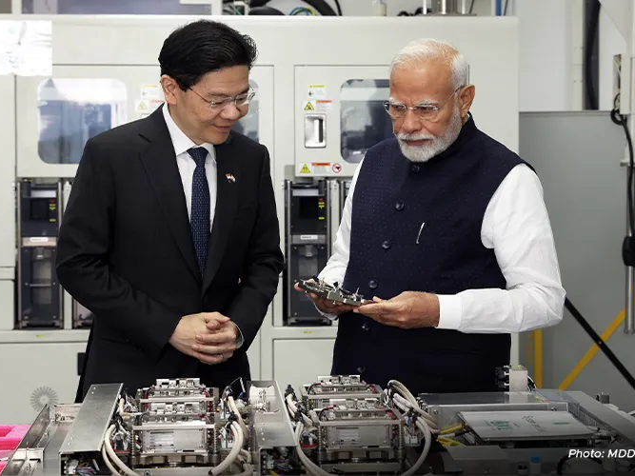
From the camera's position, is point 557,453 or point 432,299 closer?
point 557,453

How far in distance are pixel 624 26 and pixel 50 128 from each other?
2.80 metres

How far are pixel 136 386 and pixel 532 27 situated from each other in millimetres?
4591

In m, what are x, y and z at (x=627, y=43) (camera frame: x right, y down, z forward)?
(1.52, -0.95, 4.43)

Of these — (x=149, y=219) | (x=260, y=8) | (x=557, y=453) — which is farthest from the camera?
(x=260, y=8)

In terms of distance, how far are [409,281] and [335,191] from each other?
2.05 meters

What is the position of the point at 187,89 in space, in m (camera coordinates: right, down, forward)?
(-0.31, -0.36, 2.16)

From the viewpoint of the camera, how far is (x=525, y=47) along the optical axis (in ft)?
19.6

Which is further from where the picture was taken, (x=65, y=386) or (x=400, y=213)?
(x=65, y=386)

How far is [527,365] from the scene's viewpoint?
4656 mm

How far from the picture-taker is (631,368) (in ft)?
15.2

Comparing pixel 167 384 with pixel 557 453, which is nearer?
pixel 557 453

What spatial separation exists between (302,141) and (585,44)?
2.62 meters

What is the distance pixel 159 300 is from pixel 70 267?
223 millimetres

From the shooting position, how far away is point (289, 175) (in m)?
4.25

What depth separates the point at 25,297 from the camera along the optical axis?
162 inches

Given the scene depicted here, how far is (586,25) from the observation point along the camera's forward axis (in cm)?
588

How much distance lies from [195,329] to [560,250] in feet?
9.76

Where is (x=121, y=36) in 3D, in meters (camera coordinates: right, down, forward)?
(-0.90, -0.92, 4.11)

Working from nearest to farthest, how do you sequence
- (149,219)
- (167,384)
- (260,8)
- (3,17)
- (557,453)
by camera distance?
(557,453), (167,384), (149,219), (3,17), (260,8)

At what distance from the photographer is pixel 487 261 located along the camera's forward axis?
221cm

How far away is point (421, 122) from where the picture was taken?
7.24ft

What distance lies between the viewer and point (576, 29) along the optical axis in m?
5.93
